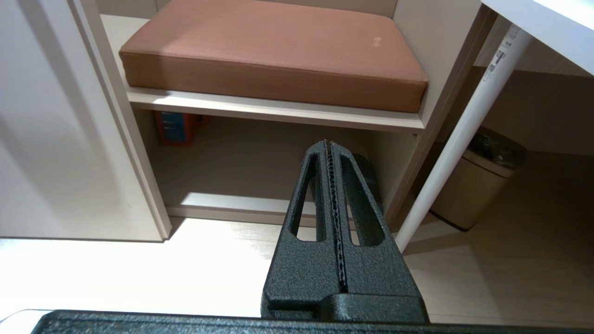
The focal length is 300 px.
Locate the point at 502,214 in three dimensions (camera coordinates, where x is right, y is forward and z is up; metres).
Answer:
(0.704, 1.032, -0.161)

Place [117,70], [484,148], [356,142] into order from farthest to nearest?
[356,142] > [484,148] > [117,70]

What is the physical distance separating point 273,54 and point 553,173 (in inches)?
49.24

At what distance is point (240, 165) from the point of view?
3.391 ft

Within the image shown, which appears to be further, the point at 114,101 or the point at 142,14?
the point at 142,14

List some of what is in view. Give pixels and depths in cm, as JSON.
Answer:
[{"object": "cushioned bench", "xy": [274, 51], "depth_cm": 67.3}, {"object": "floor", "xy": [185, 273], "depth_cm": 80.8}]

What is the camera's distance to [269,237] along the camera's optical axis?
3.013 ft

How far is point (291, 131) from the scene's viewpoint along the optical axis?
3.872 feet

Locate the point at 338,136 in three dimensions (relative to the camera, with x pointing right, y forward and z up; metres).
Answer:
(0.154, 1.174, 0.122)

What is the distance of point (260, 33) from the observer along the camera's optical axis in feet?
2.421

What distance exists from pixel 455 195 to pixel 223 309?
74.2cm

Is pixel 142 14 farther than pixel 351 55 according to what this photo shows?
Yes

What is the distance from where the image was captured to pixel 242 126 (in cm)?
117.8

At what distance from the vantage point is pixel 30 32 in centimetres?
47.3

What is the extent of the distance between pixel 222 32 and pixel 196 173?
0.467m

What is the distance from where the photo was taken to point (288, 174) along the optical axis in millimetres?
1024

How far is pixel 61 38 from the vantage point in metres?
0.481

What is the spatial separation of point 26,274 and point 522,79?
5.423 ft
